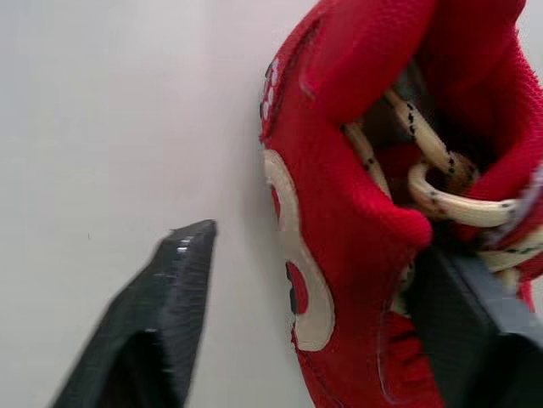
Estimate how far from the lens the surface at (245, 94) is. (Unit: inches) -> The camera is 4.2in from the surface at (245, 94).
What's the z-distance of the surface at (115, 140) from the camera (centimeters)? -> 10.1cm or so.
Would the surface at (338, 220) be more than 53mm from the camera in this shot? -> Yes.
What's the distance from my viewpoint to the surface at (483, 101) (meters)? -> I'd say 0.072m.
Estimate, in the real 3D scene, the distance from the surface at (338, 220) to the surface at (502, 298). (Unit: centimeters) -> About 3.4cm.
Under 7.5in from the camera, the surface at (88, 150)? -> Yes.
